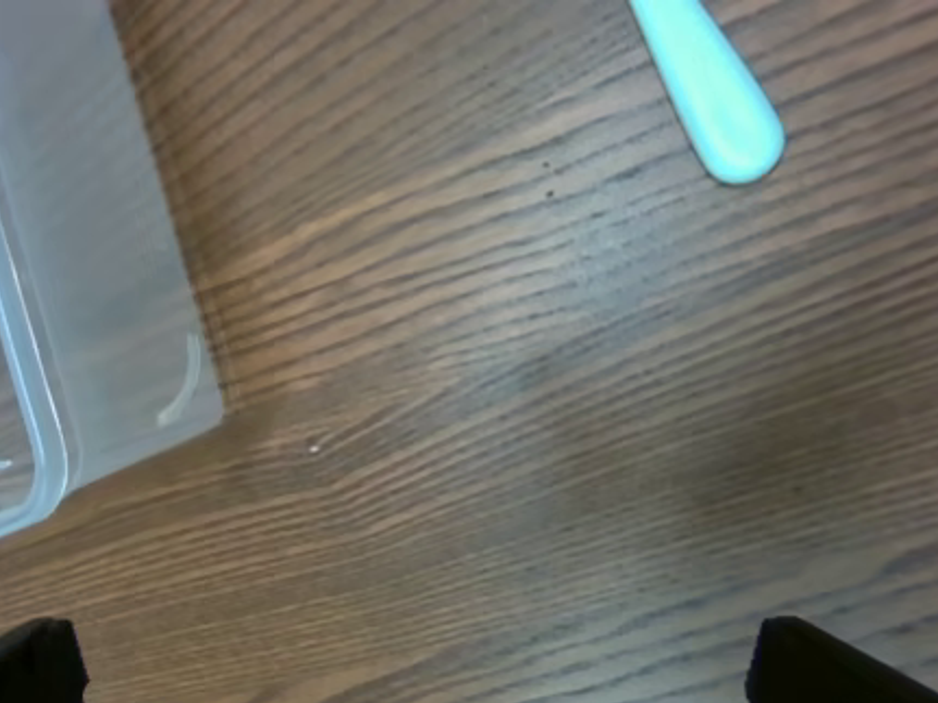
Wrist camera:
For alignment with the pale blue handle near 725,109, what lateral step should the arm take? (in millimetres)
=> Right 90 millimetres.
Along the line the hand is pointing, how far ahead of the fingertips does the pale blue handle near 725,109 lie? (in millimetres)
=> 144 millimetres.
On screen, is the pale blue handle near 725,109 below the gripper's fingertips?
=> No.
